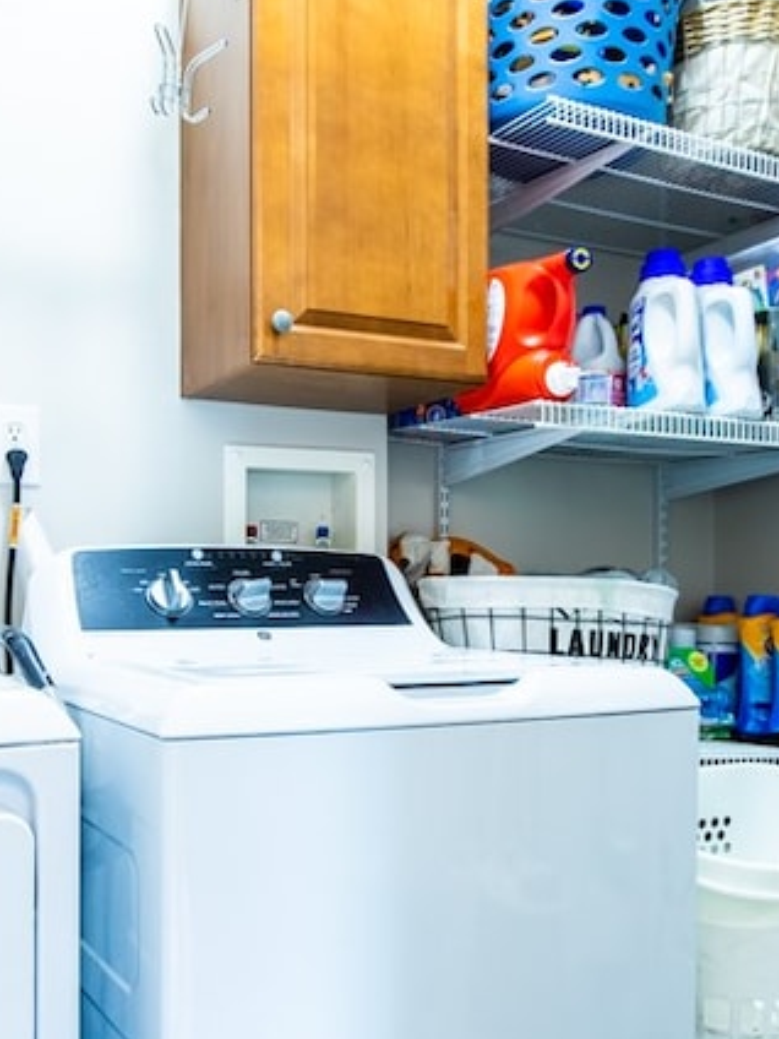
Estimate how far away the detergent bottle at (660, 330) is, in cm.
194.0
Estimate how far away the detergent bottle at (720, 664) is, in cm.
224.8
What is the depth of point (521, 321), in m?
1.825
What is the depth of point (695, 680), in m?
2.193
